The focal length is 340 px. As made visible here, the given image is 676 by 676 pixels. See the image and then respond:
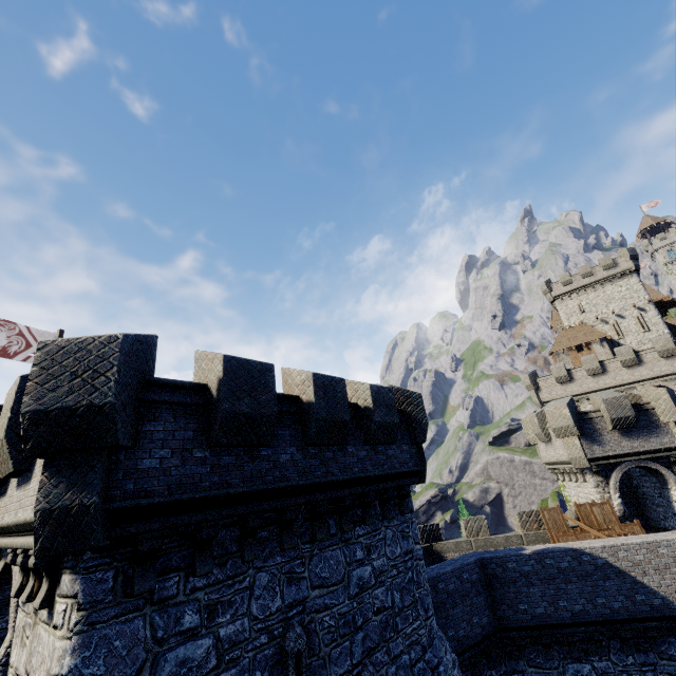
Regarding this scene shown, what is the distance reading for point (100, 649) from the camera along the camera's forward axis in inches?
191

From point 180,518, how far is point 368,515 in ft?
18.5

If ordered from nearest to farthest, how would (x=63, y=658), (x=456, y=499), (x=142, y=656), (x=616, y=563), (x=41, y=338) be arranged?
(x=63, y=658)
(x=142, y=656)
(x=41, y=338)
(x=616, y=563)
(x=456, y=499)

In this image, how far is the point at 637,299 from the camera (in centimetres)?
4469

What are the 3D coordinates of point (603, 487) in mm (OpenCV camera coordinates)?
(14994, 8436, 19078)

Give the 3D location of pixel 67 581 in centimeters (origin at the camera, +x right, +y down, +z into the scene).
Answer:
(-410, 369, 512)

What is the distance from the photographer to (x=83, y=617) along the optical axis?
4906 millimetres

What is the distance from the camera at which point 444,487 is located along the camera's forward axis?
237ft

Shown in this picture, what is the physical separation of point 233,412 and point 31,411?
3.04 meters

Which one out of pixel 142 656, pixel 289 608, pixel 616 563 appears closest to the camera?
pixel 142 656

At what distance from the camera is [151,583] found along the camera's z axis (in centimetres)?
541

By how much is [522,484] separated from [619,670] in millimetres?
66937

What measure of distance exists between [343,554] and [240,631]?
124 inches

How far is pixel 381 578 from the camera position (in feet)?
31.0

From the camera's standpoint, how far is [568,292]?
4978cm

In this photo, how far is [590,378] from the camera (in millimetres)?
36000

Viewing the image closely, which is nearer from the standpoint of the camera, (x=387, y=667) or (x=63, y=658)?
(x=63, y=658)

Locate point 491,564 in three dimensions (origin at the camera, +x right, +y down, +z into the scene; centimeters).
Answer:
(686, 1012, 1509)

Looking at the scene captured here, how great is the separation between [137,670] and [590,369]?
42813 millimetres

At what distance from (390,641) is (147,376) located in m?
9.13

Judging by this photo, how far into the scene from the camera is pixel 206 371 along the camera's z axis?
7.26 meters

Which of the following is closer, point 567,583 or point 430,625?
point 430,625
